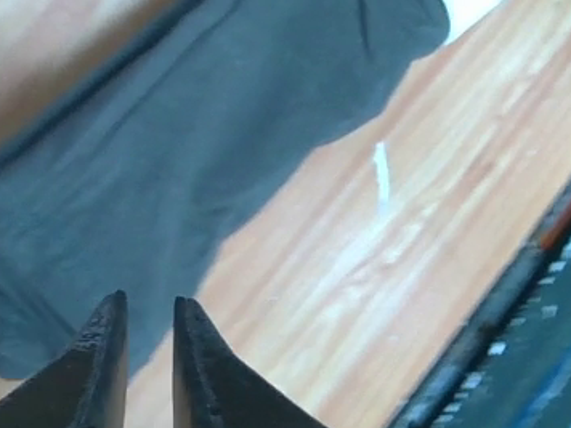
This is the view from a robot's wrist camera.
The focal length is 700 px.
closer one? pixel (448, 300) / pixel (324, 162)
pixel (324, 162)
what is distance of pixel (316, 101) to the camera
Report lengths in cm. Roughly is fine.
26 cm
How far back from the lens is pixel (406, 270) in cm? Roughly is fine.
35 cm
Along the viewing direction, how far away is pixel (36, 306) in cm? Roughly is fine.
21 cm
Compute the norm of the vector from pixel (446, 300) to pixel (36, 306). Report lengths in cm. Roughly is fine.
23 cm
